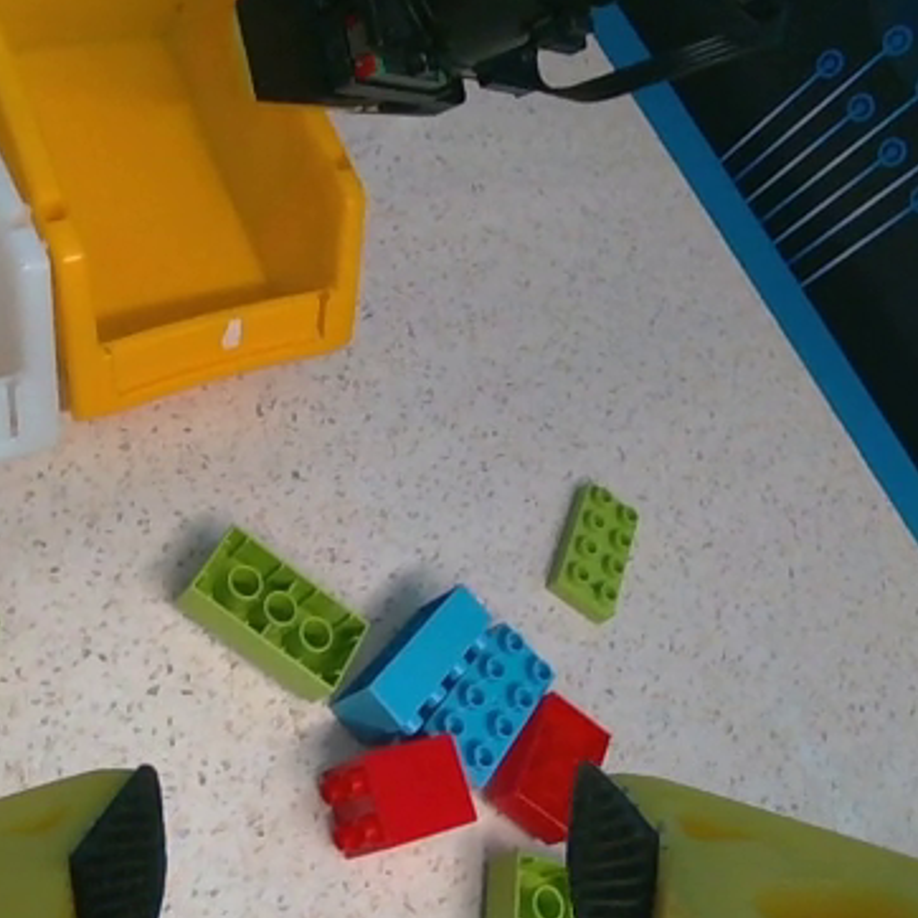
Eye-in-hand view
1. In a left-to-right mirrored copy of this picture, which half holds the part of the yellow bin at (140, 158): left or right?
right
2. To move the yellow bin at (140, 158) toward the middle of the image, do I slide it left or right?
right
